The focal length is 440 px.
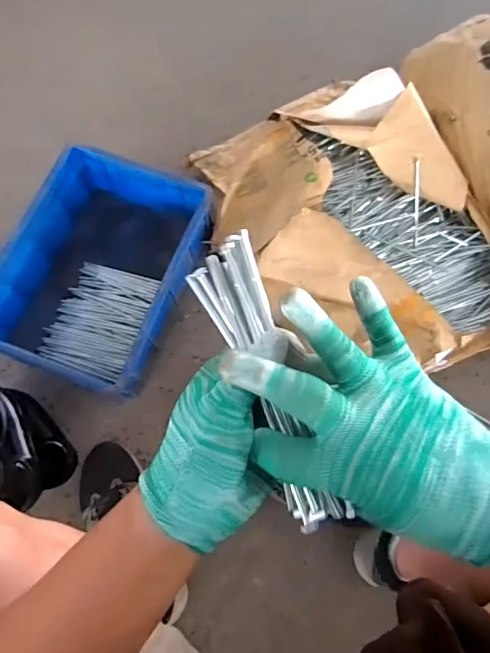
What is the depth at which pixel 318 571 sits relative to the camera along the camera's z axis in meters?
0.762

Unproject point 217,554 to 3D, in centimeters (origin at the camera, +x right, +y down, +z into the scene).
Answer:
(-4.4, 38.3, 79.1)

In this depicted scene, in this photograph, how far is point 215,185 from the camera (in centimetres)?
85.2

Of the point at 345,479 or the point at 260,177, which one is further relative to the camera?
the point at 260,177

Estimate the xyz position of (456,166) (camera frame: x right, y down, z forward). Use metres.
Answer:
(0.411, -0.312, 0.805)

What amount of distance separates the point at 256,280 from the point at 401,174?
2.072 ft

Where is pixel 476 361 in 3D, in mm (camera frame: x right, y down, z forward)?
(461, 66, 858)

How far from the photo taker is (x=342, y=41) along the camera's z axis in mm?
1033

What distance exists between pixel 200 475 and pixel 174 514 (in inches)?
1.25

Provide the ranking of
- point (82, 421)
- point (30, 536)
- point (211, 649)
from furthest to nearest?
1. point (82, 421)
2. point (211, 649)
3. point (30, 536)

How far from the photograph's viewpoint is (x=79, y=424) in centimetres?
84.4

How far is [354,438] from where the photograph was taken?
0.842ft

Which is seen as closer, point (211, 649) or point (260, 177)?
point (211, 649)

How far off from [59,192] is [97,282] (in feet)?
0.603

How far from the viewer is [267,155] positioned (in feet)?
2.789

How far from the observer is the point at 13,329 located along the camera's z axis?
803 millimetres

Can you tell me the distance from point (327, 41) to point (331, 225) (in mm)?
609

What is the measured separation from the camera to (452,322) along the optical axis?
0.845 meters

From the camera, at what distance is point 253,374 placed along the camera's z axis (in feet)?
0.817

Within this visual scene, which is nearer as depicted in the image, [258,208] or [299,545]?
[299,545]

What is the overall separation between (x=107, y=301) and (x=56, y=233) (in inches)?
6.20

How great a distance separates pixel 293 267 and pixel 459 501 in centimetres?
60.0

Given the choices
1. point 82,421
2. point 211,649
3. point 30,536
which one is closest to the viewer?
point 30,536
